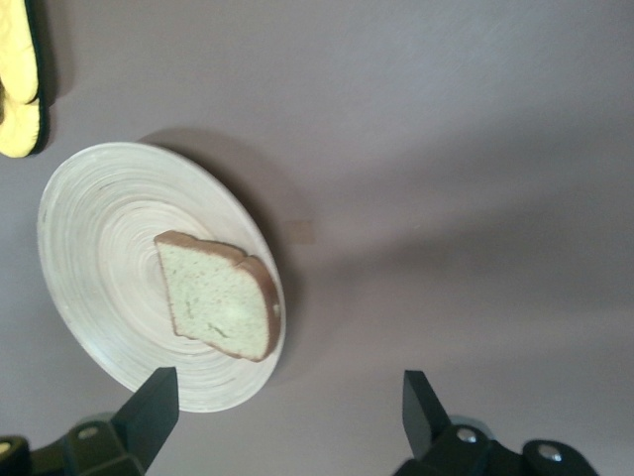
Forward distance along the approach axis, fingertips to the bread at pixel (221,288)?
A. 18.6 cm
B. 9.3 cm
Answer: A
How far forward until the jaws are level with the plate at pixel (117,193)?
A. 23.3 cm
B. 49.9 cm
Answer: A
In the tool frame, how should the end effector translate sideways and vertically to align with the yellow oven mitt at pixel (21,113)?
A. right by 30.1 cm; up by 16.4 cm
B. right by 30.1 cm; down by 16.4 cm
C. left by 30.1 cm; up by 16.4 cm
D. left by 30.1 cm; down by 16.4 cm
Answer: C
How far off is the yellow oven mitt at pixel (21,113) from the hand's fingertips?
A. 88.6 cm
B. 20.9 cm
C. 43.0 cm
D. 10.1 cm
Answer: C
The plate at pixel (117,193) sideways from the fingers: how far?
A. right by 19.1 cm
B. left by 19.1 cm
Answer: B
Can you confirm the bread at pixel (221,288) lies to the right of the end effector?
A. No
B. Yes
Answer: A
